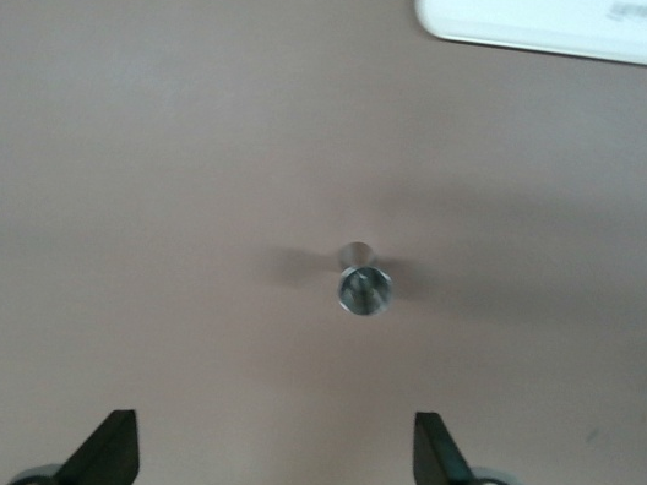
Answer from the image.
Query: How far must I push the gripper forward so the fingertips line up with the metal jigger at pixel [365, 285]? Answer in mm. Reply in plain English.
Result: Projected onto the approach axis, the distance from the fingertips to the metal jigger at pixel [365, 285] comes to 266mm.
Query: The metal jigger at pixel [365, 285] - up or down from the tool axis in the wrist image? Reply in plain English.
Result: In my own camera frame, to point at the metal jigger at pixel [365, 285] I have to go up.
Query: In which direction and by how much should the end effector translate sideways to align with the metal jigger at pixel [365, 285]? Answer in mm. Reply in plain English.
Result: The lateral move that lines the hand up with the metal jigger at pixel [365, 285] is 64mm right.
